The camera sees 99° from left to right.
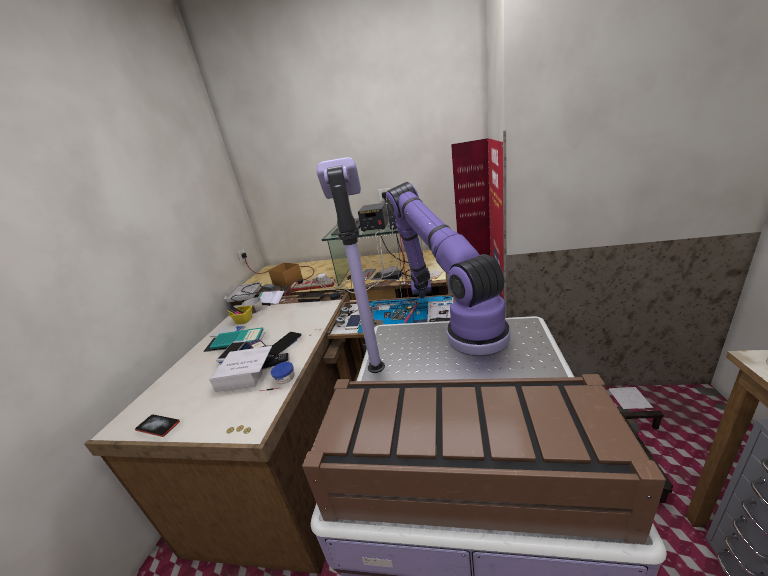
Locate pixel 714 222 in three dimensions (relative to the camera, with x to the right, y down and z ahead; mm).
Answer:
(1522, -302, 1510)

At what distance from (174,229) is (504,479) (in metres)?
1.963

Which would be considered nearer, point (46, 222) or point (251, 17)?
point (46, 222)

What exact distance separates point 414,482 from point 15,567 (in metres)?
1.499

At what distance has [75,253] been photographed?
1313 millimetres

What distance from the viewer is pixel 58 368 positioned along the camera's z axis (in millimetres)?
1228

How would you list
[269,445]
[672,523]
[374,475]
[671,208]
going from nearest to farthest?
1. [374,475]
2. [269,445]
3. [672,523]
4. [671,208]

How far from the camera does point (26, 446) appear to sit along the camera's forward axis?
1.122 meters

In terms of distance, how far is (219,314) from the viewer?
2.091 metres

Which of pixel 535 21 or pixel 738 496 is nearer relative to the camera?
pixel 738 496

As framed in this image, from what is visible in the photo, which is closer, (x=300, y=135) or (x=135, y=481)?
(x=135, y=481)

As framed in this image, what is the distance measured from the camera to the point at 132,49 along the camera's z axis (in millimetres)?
1631

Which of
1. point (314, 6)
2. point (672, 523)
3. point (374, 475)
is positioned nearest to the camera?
point (374, 475)

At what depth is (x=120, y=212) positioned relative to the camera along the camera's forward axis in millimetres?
1507

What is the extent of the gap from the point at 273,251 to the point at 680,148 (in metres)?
2.457

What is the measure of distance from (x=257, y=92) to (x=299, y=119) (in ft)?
0.997

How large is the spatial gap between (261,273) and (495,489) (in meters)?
2.276

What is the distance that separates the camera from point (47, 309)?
1.209m

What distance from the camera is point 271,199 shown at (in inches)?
94.08

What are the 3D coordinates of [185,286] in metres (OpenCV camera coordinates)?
(-1.115, -0.008, 1.842)

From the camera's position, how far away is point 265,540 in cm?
128.7

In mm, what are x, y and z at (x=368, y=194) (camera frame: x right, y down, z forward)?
(-107, -646, 2267)

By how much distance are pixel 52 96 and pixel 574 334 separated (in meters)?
2.646
